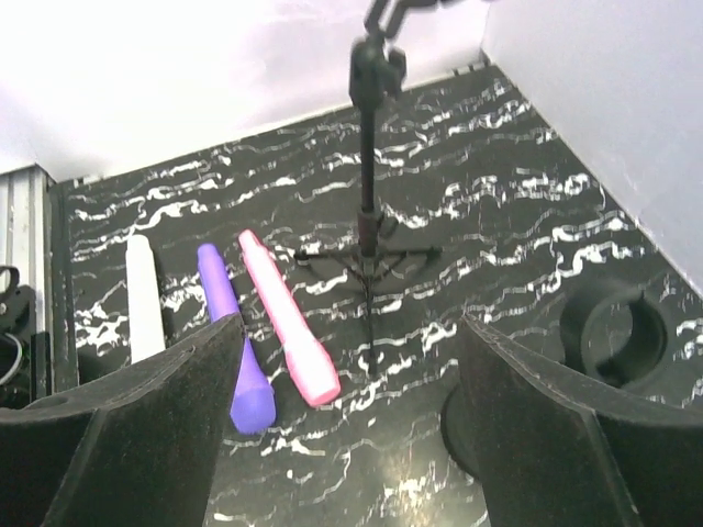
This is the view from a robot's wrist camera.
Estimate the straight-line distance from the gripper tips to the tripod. 16.9 cm
